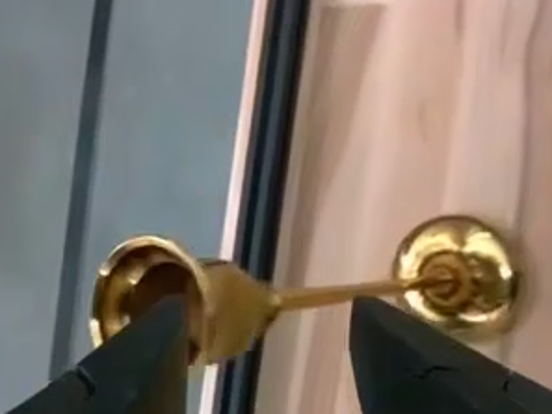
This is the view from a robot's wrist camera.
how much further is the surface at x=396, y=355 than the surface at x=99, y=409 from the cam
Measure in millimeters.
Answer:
23 millimeters
